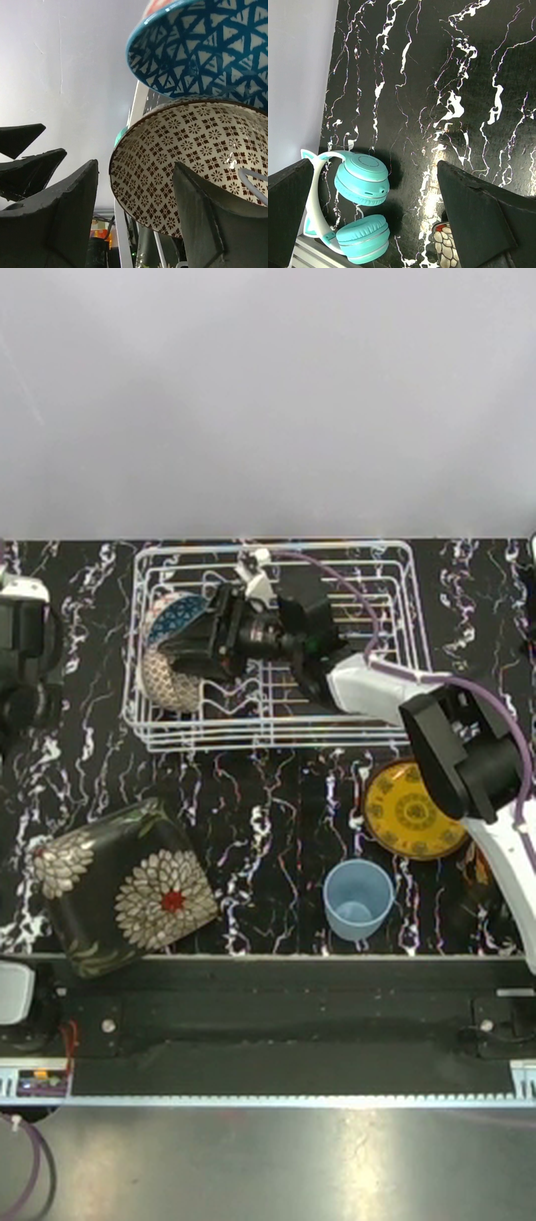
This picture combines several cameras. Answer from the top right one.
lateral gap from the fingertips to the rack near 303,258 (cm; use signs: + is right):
-16.0
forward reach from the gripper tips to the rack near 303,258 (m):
0.019
